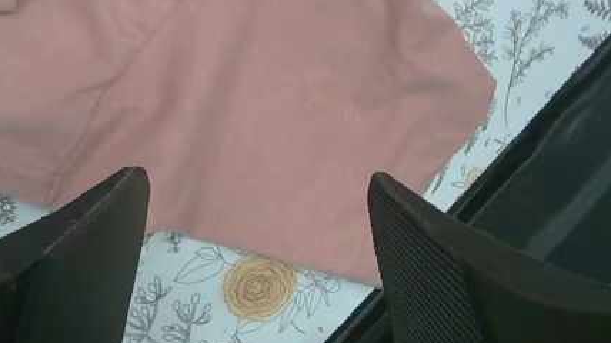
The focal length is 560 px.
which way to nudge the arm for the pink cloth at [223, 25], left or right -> left
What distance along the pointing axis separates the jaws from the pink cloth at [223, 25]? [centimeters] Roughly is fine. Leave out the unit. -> 12
